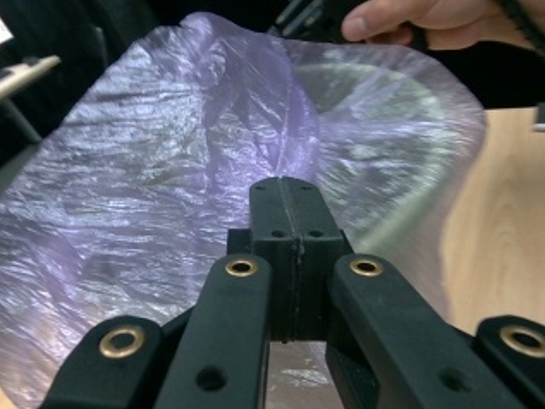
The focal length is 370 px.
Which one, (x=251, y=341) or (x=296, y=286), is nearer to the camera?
(x=251, y=341)

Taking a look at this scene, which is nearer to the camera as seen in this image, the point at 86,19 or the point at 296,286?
the point at 296,286

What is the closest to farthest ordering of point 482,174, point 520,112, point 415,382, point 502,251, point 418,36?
point 415,382 < point 418,36 < point 502,251 < point 482,174 < point 520,112

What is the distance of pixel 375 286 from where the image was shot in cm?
7.1

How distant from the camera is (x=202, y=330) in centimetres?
5.8

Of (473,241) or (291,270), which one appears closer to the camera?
(291,270)

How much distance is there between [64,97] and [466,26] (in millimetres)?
2305

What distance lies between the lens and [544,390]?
2.02 inches

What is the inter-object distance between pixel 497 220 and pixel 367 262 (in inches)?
13.72

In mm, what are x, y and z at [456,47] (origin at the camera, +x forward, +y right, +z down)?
(295, 142, -122)

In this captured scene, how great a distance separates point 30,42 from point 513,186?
90.44 inches

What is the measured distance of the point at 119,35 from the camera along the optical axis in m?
1.356

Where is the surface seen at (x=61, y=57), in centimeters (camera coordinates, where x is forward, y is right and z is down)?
(202.8, -119.5, -83.0)

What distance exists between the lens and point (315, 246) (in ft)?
0.282

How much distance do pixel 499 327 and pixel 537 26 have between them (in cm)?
29.3

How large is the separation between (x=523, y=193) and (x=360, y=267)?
1.246 feet

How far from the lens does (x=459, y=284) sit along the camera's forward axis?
1.095 feet

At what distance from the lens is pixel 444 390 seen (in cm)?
4.9

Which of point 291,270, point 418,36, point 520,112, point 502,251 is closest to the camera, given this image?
point 291,270

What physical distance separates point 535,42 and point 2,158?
7.240 ft

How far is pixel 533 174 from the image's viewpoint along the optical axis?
15.55 inches

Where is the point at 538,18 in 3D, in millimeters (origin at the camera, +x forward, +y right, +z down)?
(269, 185, -130)

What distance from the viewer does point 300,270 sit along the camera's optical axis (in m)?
0.087
